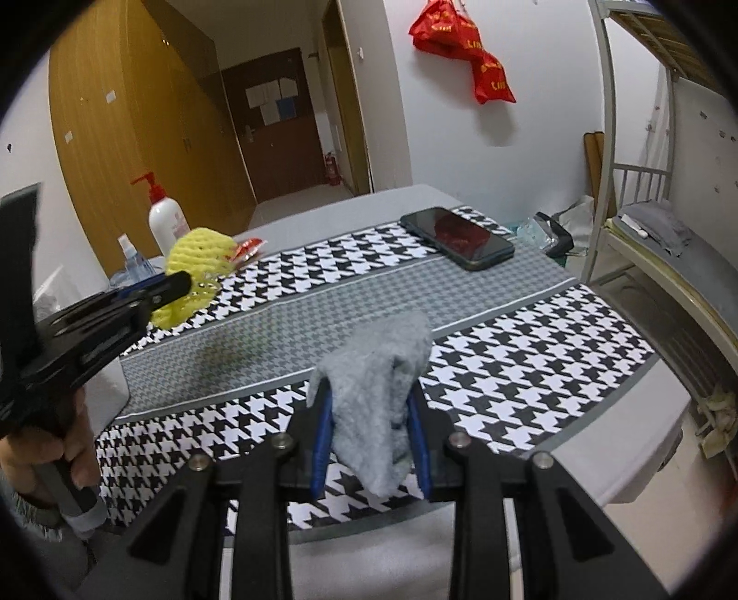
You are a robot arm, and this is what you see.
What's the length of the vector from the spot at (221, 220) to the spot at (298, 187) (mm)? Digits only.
1786
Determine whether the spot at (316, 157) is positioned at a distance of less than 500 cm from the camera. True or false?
True
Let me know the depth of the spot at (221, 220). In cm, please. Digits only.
200.4
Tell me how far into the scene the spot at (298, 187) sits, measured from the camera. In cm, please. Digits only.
349.6
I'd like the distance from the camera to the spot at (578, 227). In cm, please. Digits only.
140.0
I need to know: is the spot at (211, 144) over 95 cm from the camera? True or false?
True
